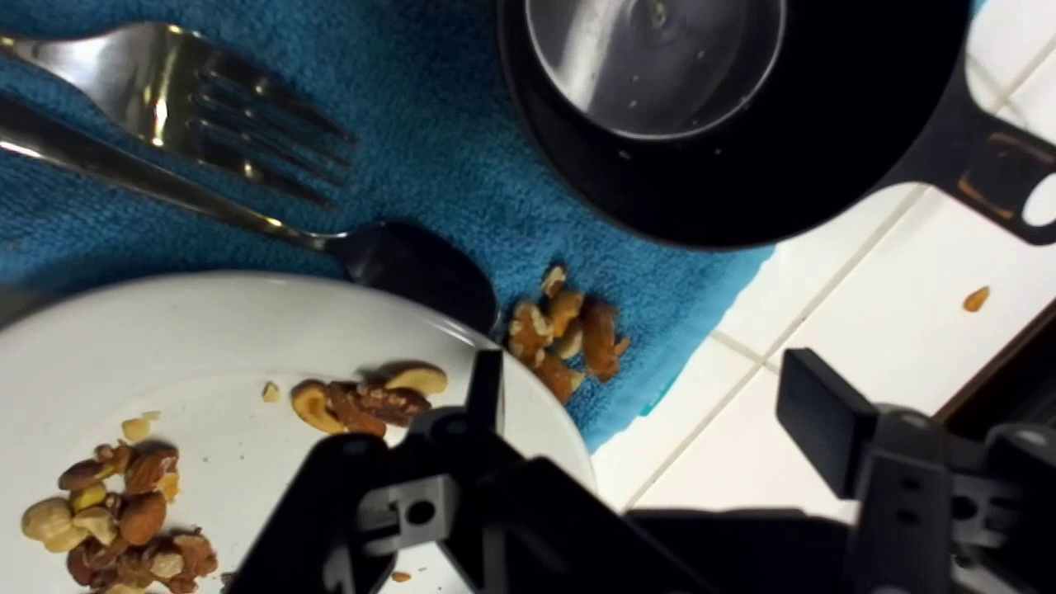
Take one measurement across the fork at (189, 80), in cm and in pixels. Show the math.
Actual span ~ 2.9 cm
Opposite edges: (153, 145), (210, 43)
Span in the image = sqrt((210 - 153)**2 + (145 - 43)**2) = 117 px
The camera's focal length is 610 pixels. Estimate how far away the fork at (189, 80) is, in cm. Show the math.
Depth = focal length * actual span / span in the image = 610 * 2.9 / 117 = 15.1 cm
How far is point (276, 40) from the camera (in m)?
0.143
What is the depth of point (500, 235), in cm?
17.6
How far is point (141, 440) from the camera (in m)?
0.183
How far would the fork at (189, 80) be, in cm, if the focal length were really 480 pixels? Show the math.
Depth = focal length * actual span / span in the image = 480 * 2.9 / 117 = 11.9 cm
